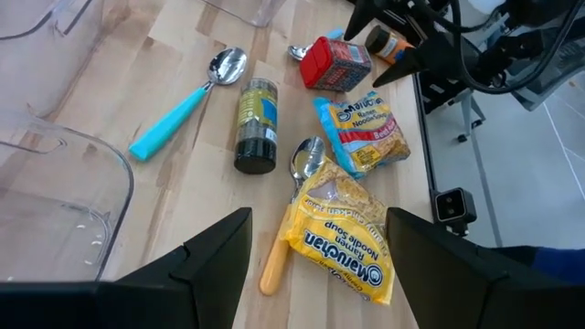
Advancing 8.1 inches: do the gripper fingertips stop short of the packet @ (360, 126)?
A) No
B) Yes
B) Yes
Please say which is closer to the gripper's fingertips: the red-lidded container @ (335, 63) or the spice bottle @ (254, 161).
A) the spice bottle
B) the red-lidded container
A) the spice bottle
Should the red-lidded container @ (335, 63) go down or up in the frame in order to reach the packet?
A) up
B) down
B) down
OK, so which way does the packet need to be slid to line up with the gripper, left or right in this view?
A) right
B) left
B) left
